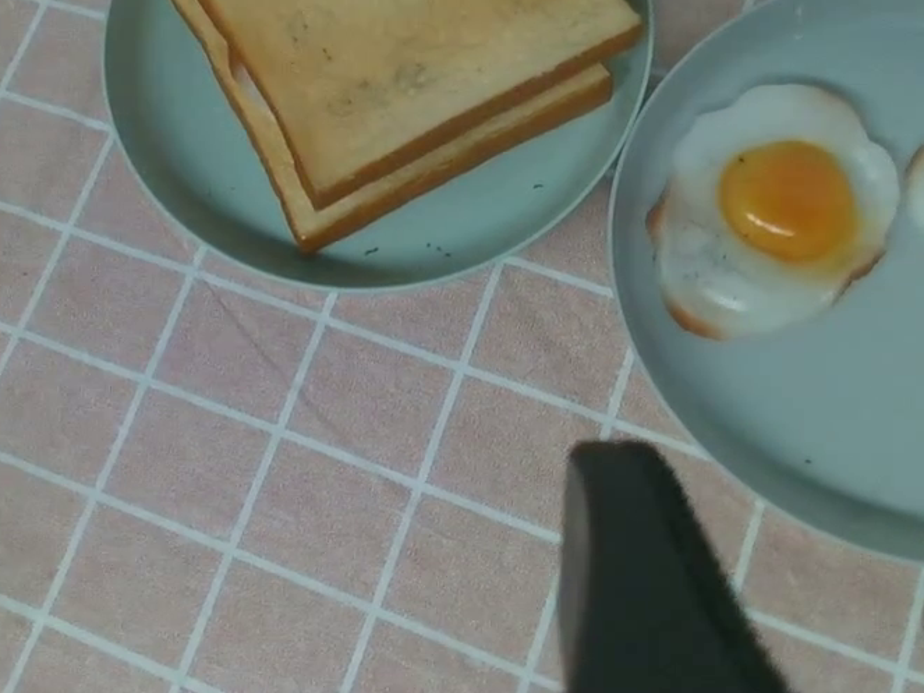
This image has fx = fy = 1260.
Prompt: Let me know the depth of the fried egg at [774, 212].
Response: About 0.393 m.

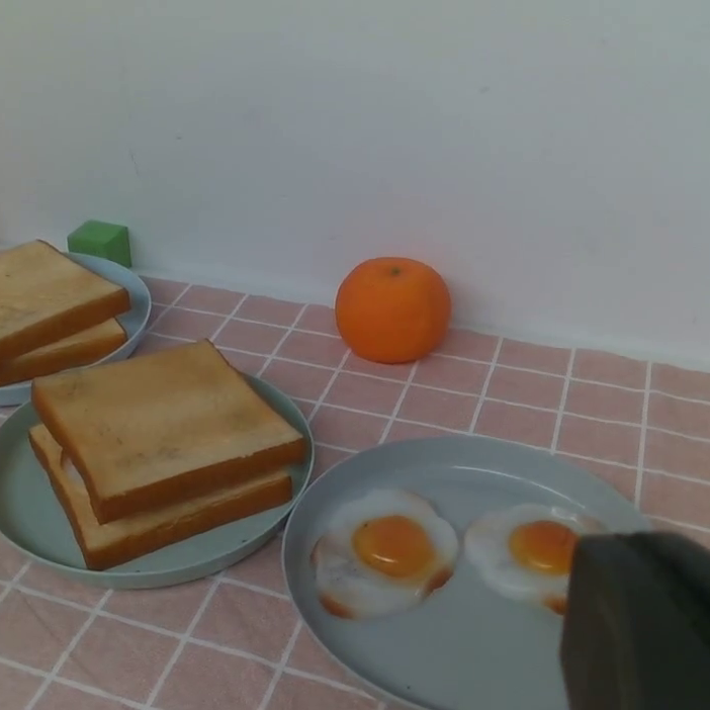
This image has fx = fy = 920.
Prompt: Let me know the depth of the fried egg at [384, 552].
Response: About 0.459 m.

